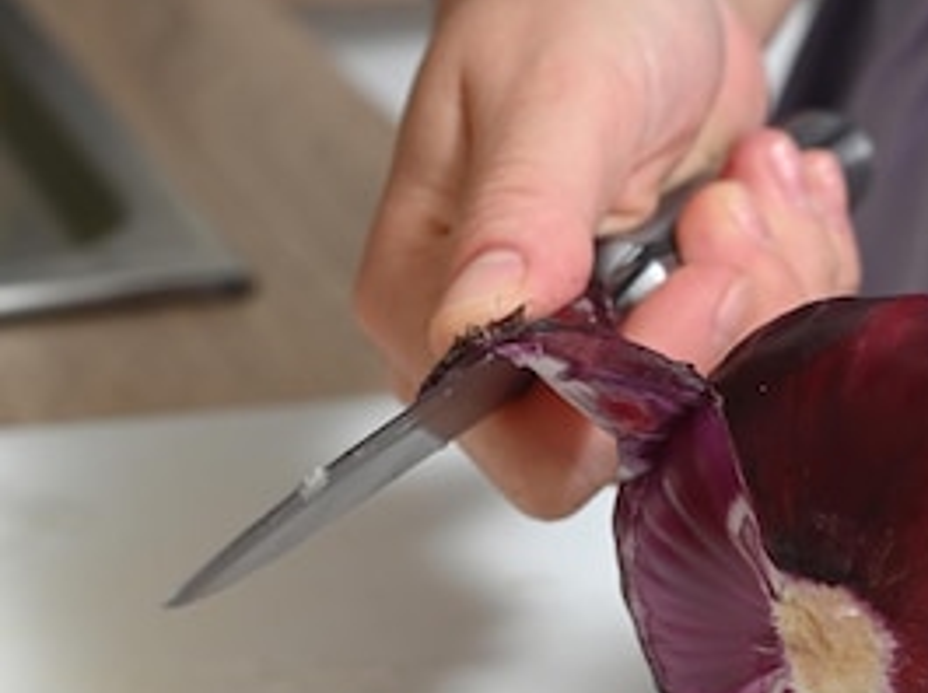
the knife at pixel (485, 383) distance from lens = 692 mm.
